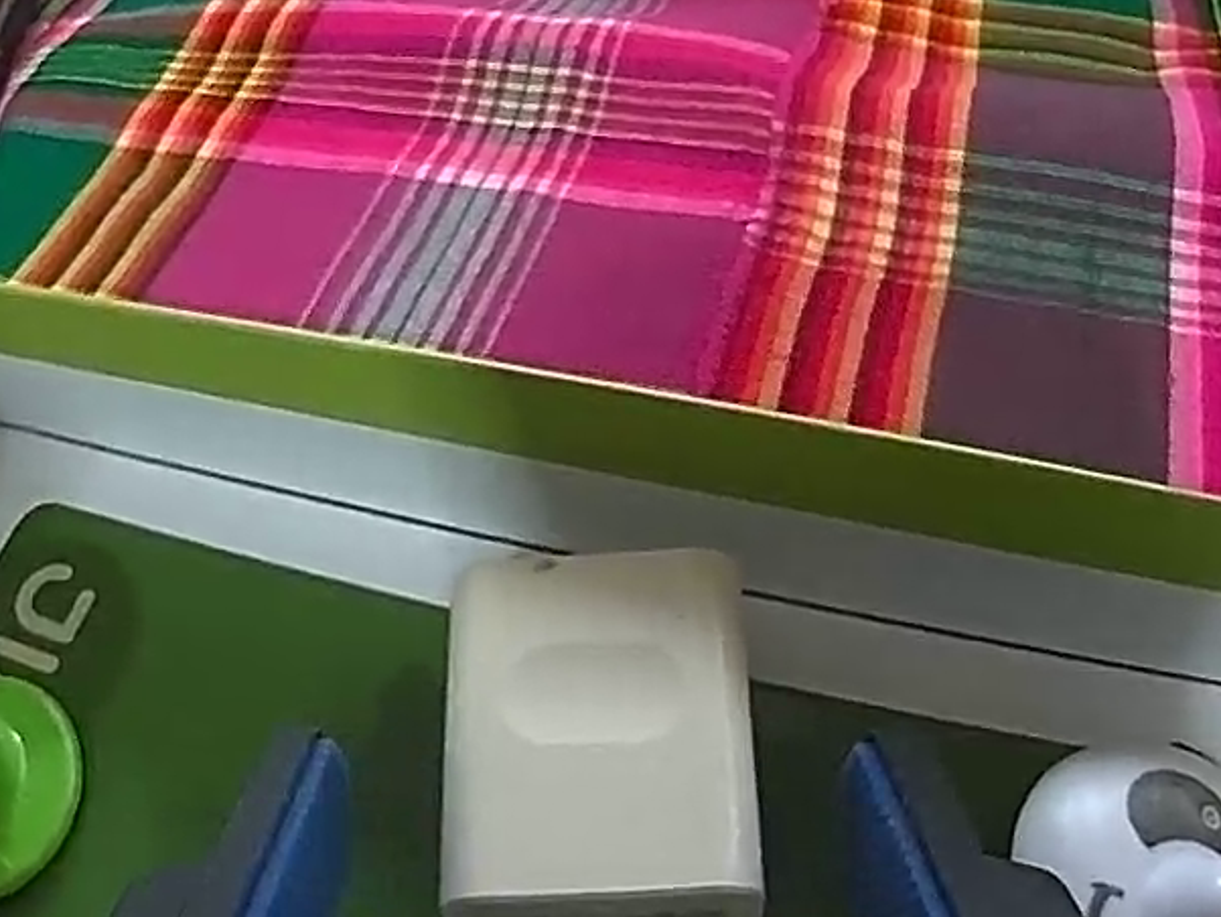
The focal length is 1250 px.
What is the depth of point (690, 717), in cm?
12.4
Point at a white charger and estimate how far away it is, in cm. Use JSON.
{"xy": [597, 680], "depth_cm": 12.8}
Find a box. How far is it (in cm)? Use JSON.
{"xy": [147, 487], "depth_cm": 17.4}
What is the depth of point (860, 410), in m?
0.173
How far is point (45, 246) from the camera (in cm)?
21.4
